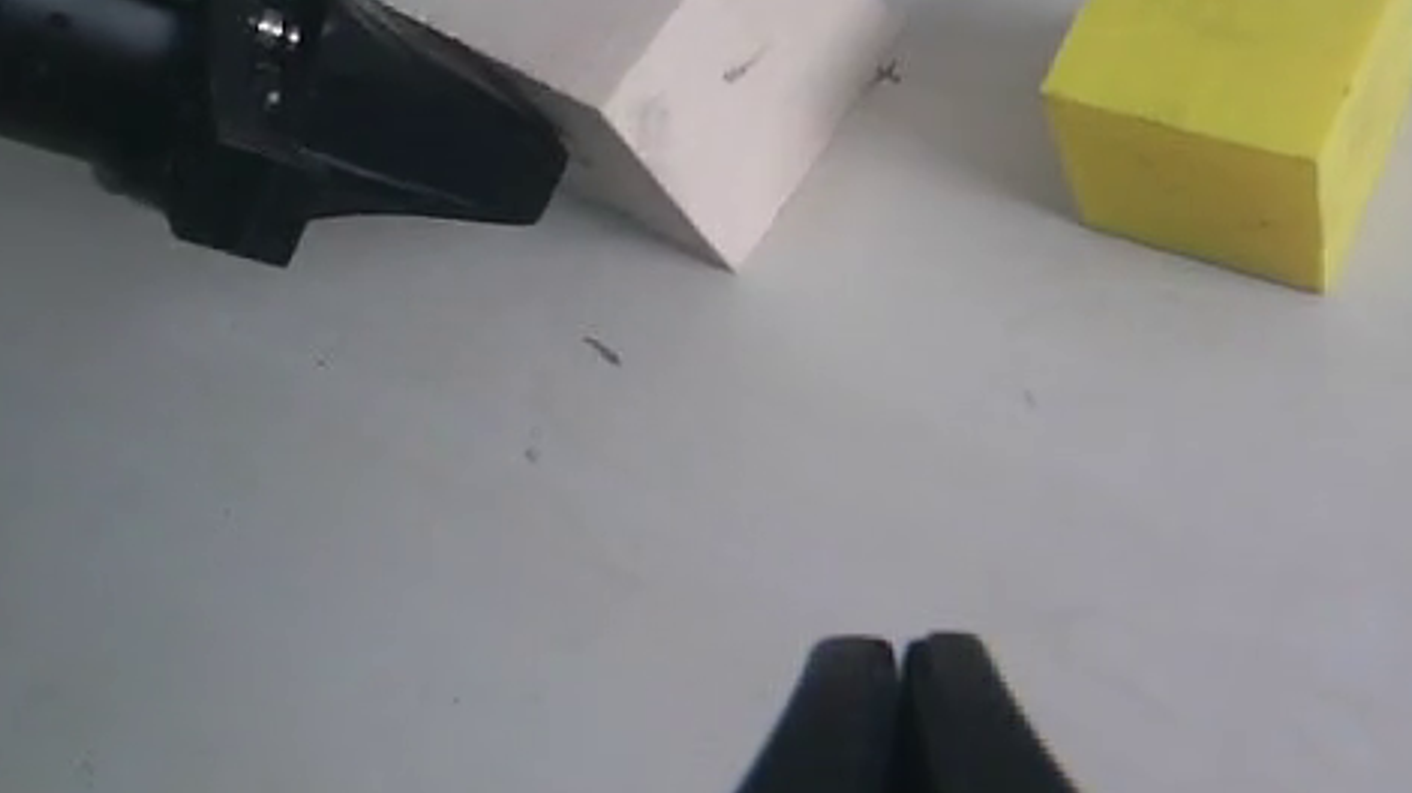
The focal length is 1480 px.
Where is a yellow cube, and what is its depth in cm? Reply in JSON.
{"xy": [1230, 79], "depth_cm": 29.8}
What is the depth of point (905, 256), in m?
0.374
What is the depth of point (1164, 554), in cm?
32.4
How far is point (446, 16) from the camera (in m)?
0.340
